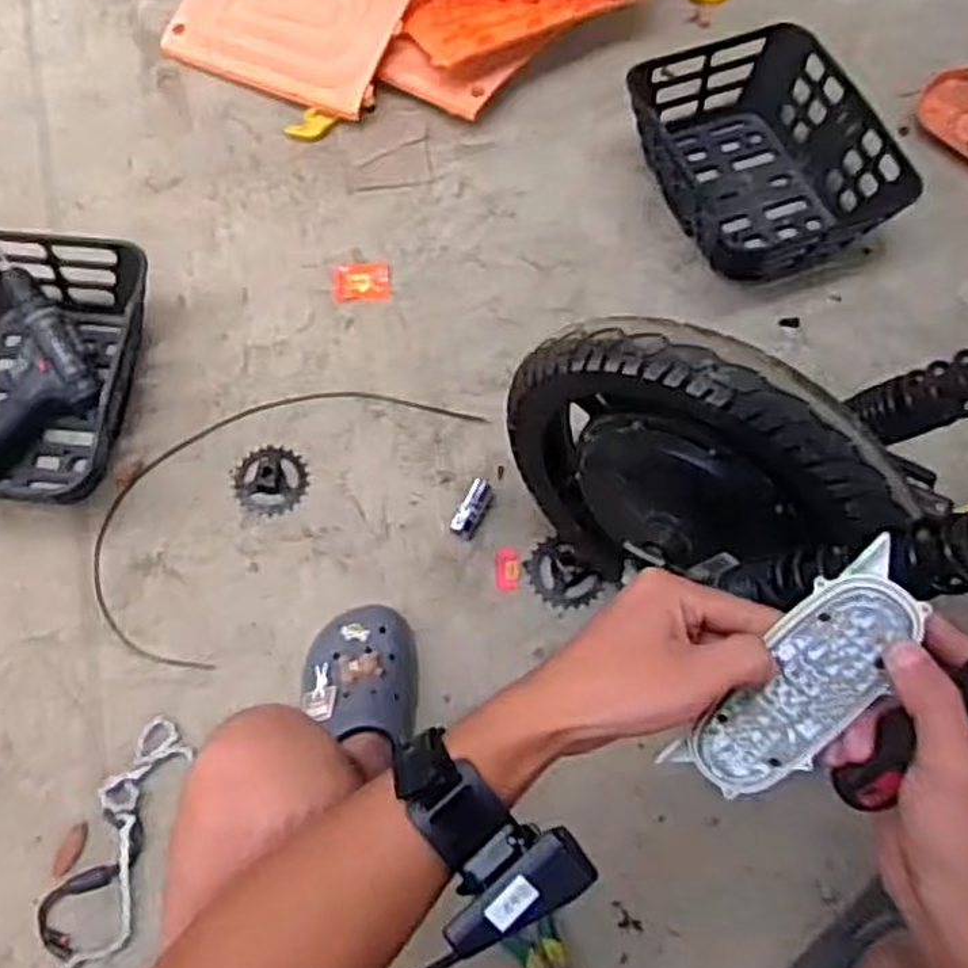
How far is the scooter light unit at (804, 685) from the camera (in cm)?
42.1
